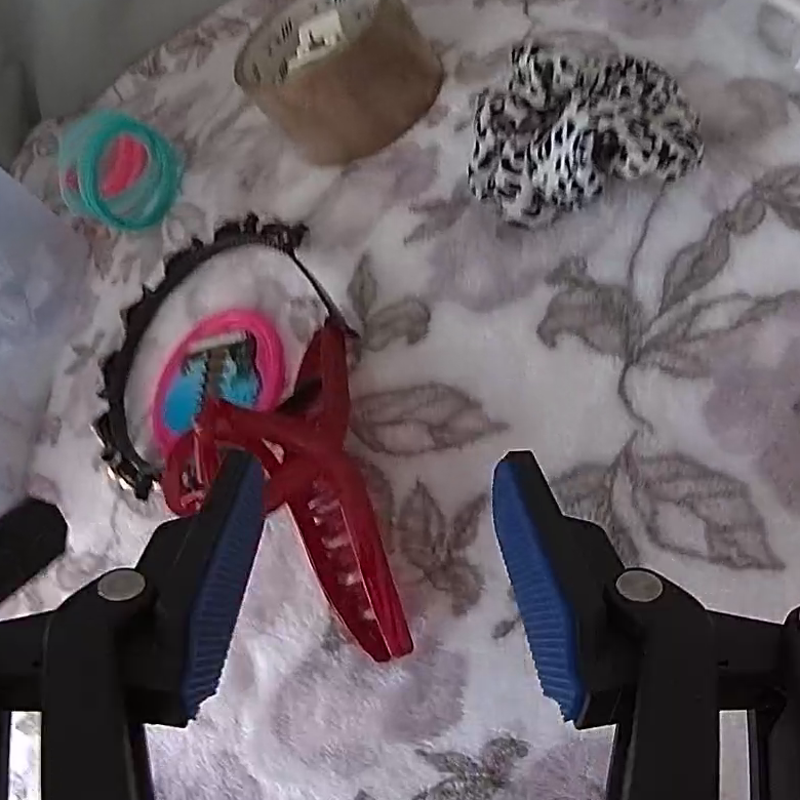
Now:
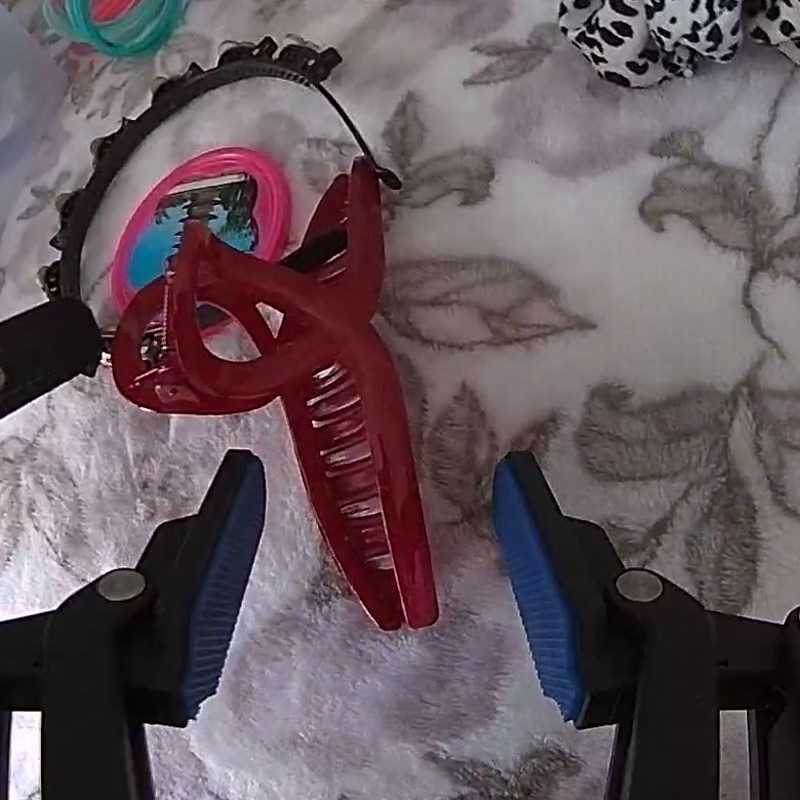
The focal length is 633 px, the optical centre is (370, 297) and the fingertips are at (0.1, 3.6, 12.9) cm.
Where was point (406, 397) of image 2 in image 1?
[375, 495]
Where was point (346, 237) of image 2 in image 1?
[321, 383]
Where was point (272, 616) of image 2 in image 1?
[299, 663]
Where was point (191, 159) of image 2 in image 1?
[203, 320]
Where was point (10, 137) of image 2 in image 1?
[47, 302]
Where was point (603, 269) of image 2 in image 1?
[512, 382]
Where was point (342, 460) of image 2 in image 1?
[335, 544]
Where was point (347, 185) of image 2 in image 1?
[320, 340]
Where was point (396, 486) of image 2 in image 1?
[375, 559]
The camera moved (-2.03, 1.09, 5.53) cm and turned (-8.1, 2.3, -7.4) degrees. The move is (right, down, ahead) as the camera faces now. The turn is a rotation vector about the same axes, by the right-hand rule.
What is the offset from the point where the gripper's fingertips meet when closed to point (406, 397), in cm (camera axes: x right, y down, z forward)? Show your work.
Same point in image 1: (375, 495)
Lens distortion: small
Corrected for the turn = (375, 495) rotated by (8.1, -2.3, 7.4) degrees = (331, 398)
Parallax in x = 331 - 406 = -75 px
Pixels from centre = 331 - 370 = -39 px
Depth = (focal length × move right - pixels from centre × move ahead) / parallax = (633 × (-2.03) - (-39) × 5.53) / (-75) = (-1284.99 - (-215.67)) / (-75) = -1069.32 / (-75) = 14.3 cm
Right of the camera = (x - centre x) × depth / focal length = (406 - 370) × 14.3 / 633 = 0.8 cm
Down from the camera = (y - centre y) × depth / focal length = (397 - 297) × 14.3 / 633 = 2.3 cm
From the fingertips = (right, down, depth) - fingertips = (0.8, 2.3, 14.3) - (0.1, 3.6, 12.9) = (0.7, -1.3, 1.4) cm
If I closed now, would that point be between the fingertips? maybe
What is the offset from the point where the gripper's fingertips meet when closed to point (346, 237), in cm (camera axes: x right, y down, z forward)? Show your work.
Same point in image 1: (321, 383)
Lens distortion: small
Corrected for the turn = (321, 383) rotated by (8.1, -2.3, 7.4) degrees = (291, 285)
Parallax in x = 291 - 346 = -55 px
Pixels from centre = 291 - 370 = -79 px
Depth = (focal length × move right - pixels from centre × move ahead) / parallax = (633 × (-2.03) - (-79) × 5.53) / (-55) = (-1284.99 - (-436.87)) / (-55) = -848.12 / (-55) = 15.4 cm
Right of the camera = (x - centre x) × depth / focal length = (346 - 370) × 15.4 / 633 = -0.6 cm
Down from the camera = (y - centre y) × depth / focal length = (237 - 297) × 15.4 / 633 = -1.5 cm
From the fingertips = (right, down, depth) - fingertips = (-0.6, -1.5, 15.4) - (0.1, 3.6, 12.9) = (-0.7, -5.1, 2.5) cm
If I closed now, would that point be between the fingertips? no
